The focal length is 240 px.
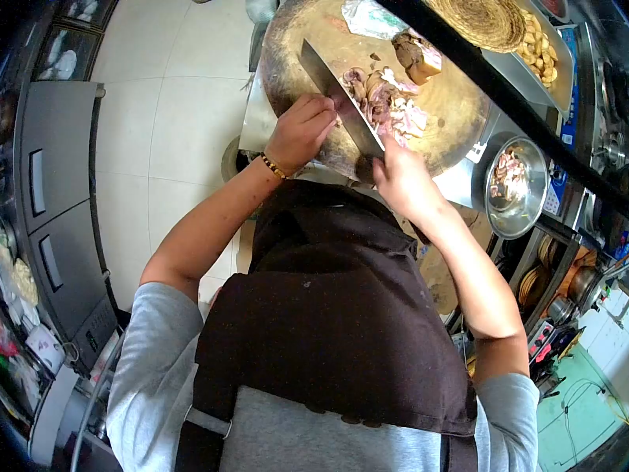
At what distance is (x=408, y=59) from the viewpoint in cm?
27.9

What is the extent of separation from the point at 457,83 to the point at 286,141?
325 millimetres

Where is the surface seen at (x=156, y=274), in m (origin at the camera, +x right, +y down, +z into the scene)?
(-0.203, 0.048, 0.258)

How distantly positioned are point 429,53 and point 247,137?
0.363 m

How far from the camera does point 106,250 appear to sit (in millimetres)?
1253

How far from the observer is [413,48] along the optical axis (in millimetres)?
259

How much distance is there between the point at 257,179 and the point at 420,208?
21.2 centimetres

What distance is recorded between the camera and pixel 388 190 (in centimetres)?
26.2

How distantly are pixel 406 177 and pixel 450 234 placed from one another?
8.1cm

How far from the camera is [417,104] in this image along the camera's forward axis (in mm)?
331

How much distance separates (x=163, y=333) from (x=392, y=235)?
1.029 feet

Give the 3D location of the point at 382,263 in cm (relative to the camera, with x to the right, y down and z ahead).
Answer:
(7.6, 3.1, 26.1)

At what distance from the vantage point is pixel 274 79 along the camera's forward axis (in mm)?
303

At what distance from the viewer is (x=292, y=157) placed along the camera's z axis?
0.314 m

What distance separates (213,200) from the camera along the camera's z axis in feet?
1.002

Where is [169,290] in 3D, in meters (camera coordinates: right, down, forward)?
(-0.167, 0.061, 0.236)

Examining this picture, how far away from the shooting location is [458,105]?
0.327 meters
